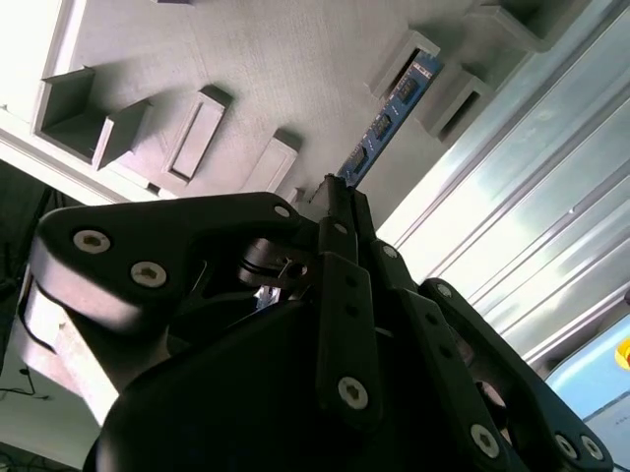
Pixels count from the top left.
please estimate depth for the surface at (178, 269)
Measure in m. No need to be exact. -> around 0.08 meters
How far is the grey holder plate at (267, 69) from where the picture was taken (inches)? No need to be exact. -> around 8 inches
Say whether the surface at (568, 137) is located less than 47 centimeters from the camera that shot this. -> yes
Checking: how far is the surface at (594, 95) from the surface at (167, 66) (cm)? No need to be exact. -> around 24 centimeters
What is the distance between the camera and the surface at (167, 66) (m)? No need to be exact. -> around 0.21 meters
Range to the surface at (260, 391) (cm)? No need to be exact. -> around 7 centimeters
